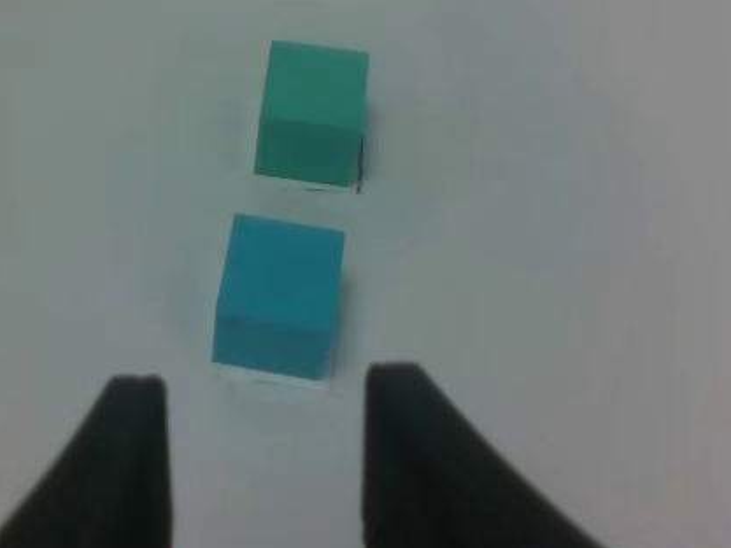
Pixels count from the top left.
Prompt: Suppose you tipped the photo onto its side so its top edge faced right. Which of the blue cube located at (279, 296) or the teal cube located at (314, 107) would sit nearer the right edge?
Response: The teal cube

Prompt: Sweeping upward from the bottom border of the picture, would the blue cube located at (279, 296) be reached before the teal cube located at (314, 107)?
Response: Yes

